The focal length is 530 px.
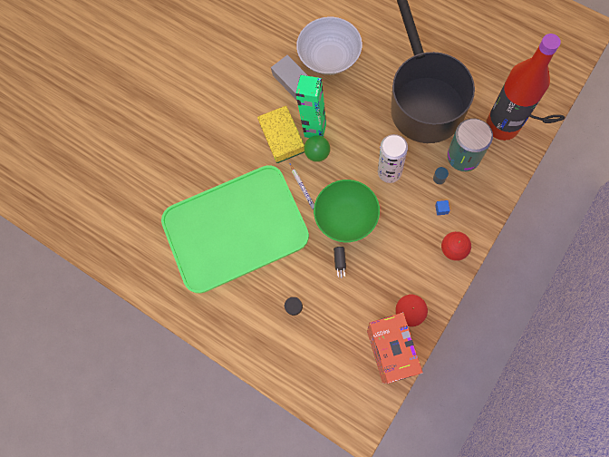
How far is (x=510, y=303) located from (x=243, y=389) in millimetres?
928

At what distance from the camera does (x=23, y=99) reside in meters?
1.28

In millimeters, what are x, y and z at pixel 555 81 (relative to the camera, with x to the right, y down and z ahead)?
(570, -334, 1173)

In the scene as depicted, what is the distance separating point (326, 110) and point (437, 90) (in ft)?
0.83

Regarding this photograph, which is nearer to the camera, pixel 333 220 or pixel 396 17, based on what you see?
pixel 333 220

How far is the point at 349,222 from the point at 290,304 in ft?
0.69

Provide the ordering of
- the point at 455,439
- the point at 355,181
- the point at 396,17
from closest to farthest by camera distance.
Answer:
the point at 355,181 → the point at 396,17 → the point at 455,439

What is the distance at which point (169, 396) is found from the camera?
5.778ft

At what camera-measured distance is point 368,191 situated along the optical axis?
1101 millimetres

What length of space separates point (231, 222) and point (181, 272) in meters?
0.14

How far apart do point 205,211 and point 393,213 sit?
403 millimetres

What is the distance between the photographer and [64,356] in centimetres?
182.9

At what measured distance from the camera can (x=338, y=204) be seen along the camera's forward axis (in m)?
1.13

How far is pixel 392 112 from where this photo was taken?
1156mm

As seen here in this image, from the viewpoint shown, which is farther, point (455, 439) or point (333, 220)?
point (455, 439)

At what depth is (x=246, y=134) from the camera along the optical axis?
1.20m

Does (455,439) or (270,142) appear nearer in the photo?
(270,142)

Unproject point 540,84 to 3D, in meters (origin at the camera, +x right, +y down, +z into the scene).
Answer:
(0.431, -0.263, 0.947)

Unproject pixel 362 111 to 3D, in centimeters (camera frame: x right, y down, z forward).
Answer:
(13.0, -26.2, 119.3)

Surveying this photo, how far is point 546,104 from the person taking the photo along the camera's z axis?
3.803ft

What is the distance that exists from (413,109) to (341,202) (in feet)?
0.90

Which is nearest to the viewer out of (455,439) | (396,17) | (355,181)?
(355,181)

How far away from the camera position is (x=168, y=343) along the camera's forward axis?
1810 mm
